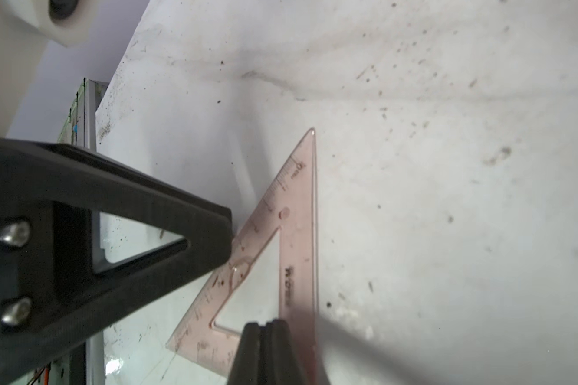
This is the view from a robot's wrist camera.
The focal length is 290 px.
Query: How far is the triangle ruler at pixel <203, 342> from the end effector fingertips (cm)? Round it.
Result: 5
